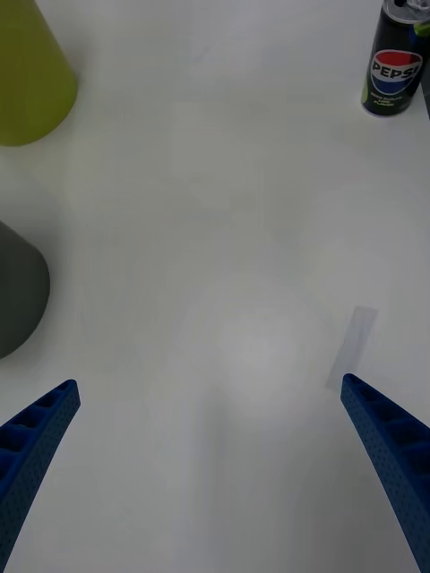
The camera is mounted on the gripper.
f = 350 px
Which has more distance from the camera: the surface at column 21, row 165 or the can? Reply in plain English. The farther one is the surface at column 21, row 165.
